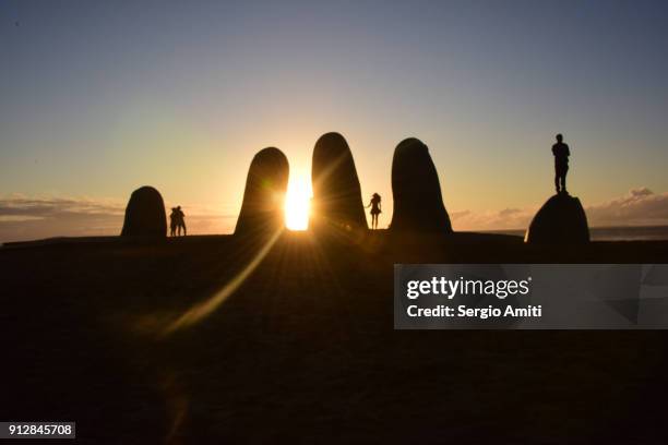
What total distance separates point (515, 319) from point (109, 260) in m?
11.9

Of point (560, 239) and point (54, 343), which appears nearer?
point (54, 343)

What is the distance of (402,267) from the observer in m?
12.9

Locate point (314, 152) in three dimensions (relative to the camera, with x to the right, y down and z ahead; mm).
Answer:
(-763, -2814, 24562)

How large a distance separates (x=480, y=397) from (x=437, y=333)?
279 cm

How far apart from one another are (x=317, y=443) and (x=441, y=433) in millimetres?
984

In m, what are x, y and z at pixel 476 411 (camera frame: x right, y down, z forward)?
(1.23, 1.63, 5.30)

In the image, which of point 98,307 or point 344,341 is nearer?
point 344,341

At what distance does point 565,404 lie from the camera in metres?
5.40

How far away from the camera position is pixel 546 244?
1877 centimetres

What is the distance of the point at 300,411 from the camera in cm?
548

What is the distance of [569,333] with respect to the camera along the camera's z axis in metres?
8.19

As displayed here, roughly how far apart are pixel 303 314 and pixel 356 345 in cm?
190

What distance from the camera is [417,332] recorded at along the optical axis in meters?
8.48

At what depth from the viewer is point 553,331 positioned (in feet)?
27.4

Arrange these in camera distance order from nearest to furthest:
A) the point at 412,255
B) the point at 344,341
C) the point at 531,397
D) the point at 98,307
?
1. the point at 531,397
2. the point at 344,341
3. the point at 98,307
4. the point at 412,255

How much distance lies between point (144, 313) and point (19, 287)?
4.23m

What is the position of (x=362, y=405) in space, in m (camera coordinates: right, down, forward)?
(0.26, 1.67, 5.60)

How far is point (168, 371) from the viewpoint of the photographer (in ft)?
22.6

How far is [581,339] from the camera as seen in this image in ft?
25.6

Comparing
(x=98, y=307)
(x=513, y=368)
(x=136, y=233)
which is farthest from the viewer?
(x=136, y=233)

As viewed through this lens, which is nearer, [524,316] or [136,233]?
[524,316]

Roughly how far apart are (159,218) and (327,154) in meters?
9.94
